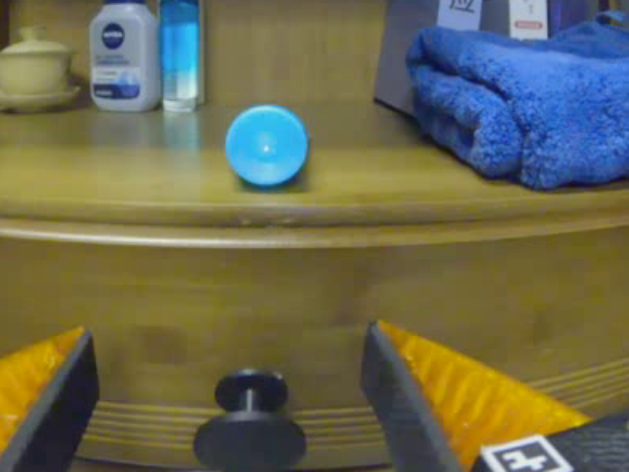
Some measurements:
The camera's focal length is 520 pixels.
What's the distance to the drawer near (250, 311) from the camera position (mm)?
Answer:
180
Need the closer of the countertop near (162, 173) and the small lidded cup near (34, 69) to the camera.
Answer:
countertop
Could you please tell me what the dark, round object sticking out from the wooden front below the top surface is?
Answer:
A drawer knob.
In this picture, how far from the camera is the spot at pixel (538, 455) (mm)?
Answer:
81
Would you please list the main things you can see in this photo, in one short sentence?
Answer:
I can see a lidded cup on a saucer, a white Nivea bottle, a clear bottle of blue liquid, a round blue object, a fluffy blue cloth and a wooden cabinet with a dark knob, along with the gripper's fingers.
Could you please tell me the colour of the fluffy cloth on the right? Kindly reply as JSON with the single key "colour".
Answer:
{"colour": "blue"}
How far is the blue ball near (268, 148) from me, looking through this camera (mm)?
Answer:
193
